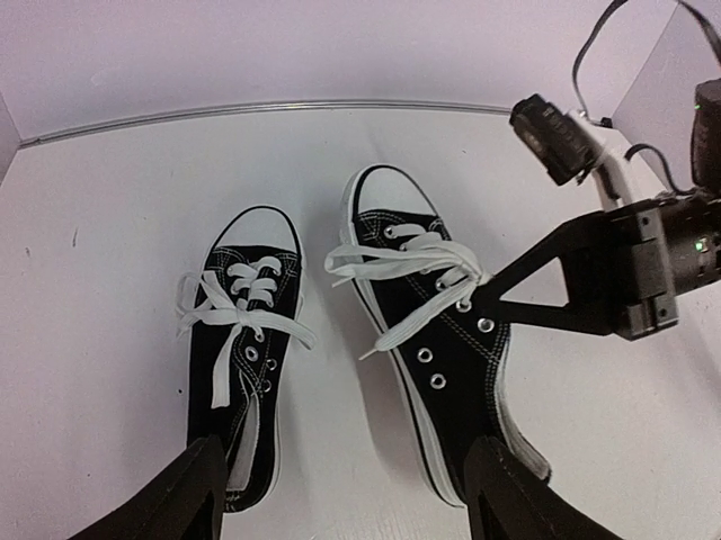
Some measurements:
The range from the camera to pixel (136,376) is 270 mm.
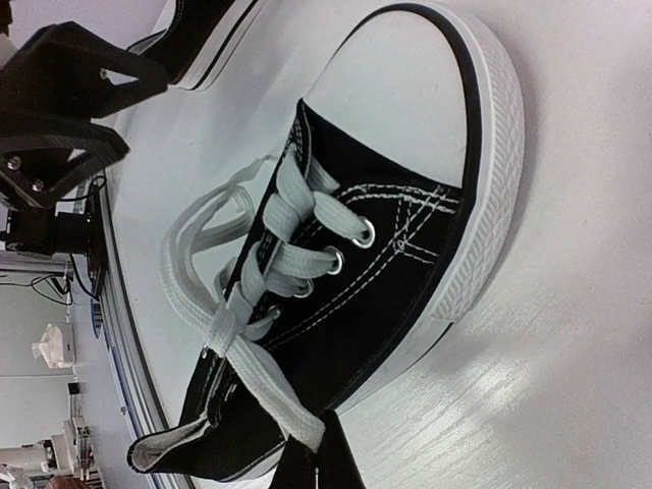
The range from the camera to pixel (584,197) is 86 mm.
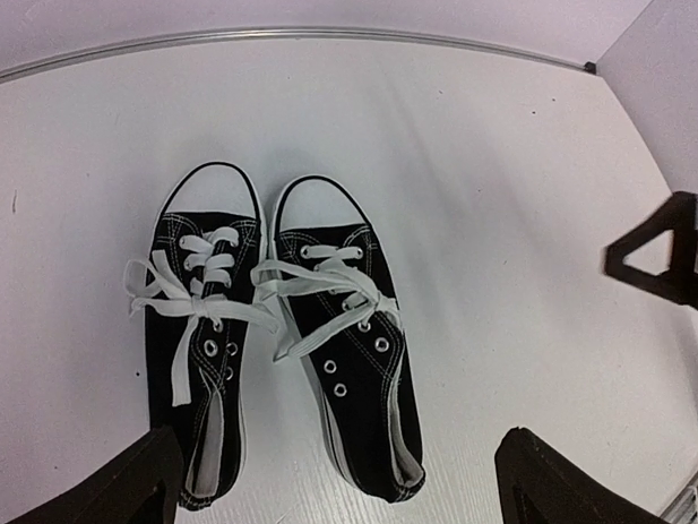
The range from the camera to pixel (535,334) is 346 mm.
